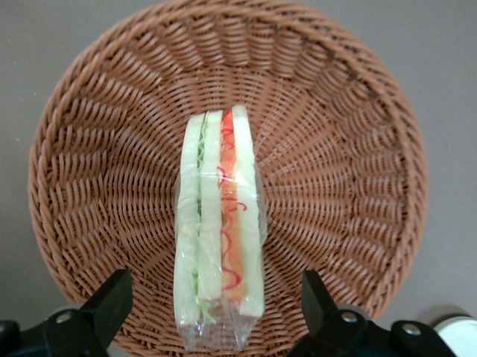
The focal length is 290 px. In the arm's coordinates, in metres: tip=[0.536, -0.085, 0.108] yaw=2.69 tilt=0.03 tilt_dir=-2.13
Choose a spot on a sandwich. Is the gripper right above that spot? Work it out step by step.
Sandwich: at (220, 224)
Where the gripper would land: (219, 274)
Gap right in the picture: about 0.002 m
Gap up in the picture: about 0.029 m
Picture right, in the arm's axes = (cos(yaw), sin(yaw)) = (cos(2.69), sin(2.69)) = (-0.900, 0.436)
Picture up, in the arm's axes = (-sin(yaw), cos(yaw)) = (-0.436, -0.900)
Move = gap right * picture right + gap up * picture up = 0.002 * (-0.900, 0.436) + 0.029 * (-0.436, -0.900) = (-0.014, -0.025) m
Target = tip + move = (0.536, -0.085) + (-0.014, -0.025) = (0.522, -0.110) m
Length of the move = sqrt((-0.014)^2 + (-0.025)^2) = 0.029 m
Lined up (within 0.02 m)? 0.029 >= 0.02, so no
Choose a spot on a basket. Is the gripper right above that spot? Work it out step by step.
Basket: at (350, 134)
Where the gripper would land: (219, 274)
Gap right in the picture: about 0.105 m
Gap up in the picture: about 0.080 m
Picture right, in the arm's axes = (cos(yaw), sin(yaw)) = (cos(2.69), sin(2.69)) = (-0.900, 0.436)
Picture up, in the arm's axes = (-sin(yaw), cos(yaw)) = (-0.436, -0.900)
Move = gap right * picture right + gap up * picture up = 0.105 * (-0.900, 0.436) + 0.080 * (-0.436, -0.900) = (-0.129, -0.026) m
Target = tip + move = (0.536, -0.085) + (-0.129, -0.026) = (0.407, -0.111) m
Length of the move = sqrt((-0.129)^2 + (-0.026)^2) = 0.132 m
Lined up (within 0.02 m)? 0.132 >= 0.02, so no
